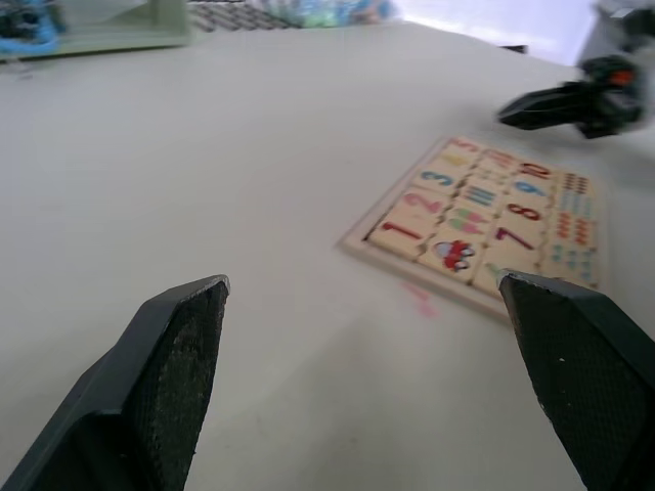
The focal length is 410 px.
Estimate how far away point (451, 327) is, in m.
0.170
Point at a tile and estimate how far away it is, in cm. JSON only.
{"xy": [399, 234], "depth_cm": 21.1}
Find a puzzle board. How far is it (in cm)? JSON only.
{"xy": [478, 210], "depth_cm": 24.2}
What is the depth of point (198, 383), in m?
0.079
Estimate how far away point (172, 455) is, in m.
0.066
